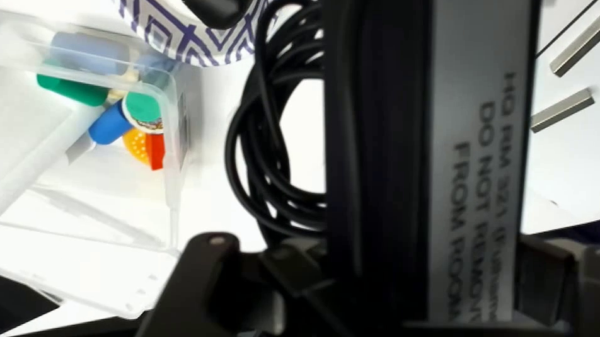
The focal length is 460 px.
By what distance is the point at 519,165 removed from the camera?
11.4 centimetres

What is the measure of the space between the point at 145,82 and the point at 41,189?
1.006ft

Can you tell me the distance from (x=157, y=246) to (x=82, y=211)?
106mm

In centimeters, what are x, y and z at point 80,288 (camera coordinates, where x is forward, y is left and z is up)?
(73.8, 34.0, -18.6)

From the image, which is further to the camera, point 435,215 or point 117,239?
point 117,239

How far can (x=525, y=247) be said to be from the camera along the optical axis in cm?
12.2

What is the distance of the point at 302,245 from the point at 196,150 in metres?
0.423

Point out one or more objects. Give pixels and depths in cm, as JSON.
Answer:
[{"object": "brick", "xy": [413, 129], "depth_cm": 9.5}]

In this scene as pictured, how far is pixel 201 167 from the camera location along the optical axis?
21.79 inches

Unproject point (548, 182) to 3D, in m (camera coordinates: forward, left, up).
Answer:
(0.498, -0.275, -0.016)

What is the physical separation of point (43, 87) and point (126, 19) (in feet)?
0.323

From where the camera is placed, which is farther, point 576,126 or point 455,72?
point 576,126

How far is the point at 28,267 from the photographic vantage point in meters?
0.721

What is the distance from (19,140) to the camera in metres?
0.454

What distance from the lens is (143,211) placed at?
611 mm

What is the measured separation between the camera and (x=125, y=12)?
39.9 cm

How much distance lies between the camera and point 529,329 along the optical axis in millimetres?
89

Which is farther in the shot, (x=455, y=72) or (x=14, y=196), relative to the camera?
(x=14, y=196)
